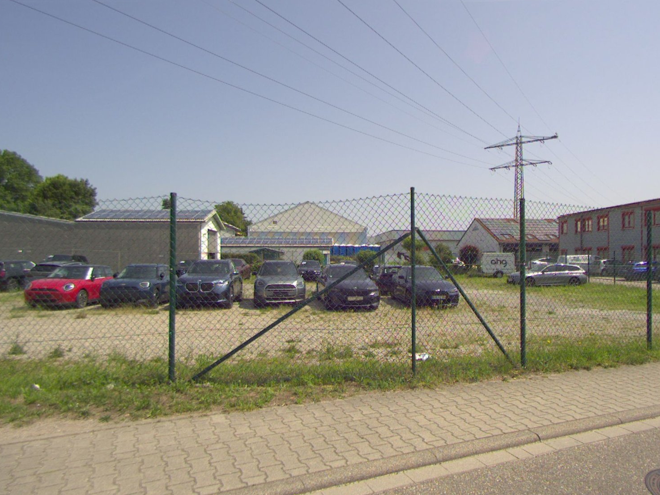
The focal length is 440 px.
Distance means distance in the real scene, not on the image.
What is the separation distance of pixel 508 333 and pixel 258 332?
5.78 meters

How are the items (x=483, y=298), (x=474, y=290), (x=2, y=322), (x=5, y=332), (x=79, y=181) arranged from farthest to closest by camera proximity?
(x=79, y=181) > (x=474, y=290) > (x=483, y=298) > (x=2, y=322) > (x=5, y=332)

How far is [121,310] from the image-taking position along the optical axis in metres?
13.7

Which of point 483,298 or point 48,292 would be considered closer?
point 48,292

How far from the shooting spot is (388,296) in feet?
60.1

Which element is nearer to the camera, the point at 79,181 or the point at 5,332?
the point at 5,332

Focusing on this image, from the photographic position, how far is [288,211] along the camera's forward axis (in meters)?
76.0

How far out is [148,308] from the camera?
13823 mm

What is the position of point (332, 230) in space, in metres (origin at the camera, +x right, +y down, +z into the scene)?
(0.54, -2.79, 76.32)

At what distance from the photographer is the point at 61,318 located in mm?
12011

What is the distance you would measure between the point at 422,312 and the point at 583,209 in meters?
42.7

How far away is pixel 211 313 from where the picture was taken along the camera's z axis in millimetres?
13178

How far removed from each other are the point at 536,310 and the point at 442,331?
19.8 ft

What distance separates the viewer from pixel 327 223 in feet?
250

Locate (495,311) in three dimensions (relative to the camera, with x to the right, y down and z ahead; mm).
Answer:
(5398, 1998, 14074)

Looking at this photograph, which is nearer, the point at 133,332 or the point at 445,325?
the point at 133,332

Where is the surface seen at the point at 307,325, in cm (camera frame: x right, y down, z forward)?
(-57, 190, 1126)

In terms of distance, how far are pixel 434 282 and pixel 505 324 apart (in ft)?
14.0

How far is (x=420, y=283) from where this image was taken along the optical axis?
1561 cm

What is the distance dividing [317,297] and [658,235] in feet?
115

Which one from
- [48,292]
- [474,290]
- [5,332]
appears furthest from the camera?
[474,290]

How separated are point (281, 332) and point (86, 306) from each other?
27.1 ft

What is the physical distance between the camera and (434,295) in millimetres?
15383
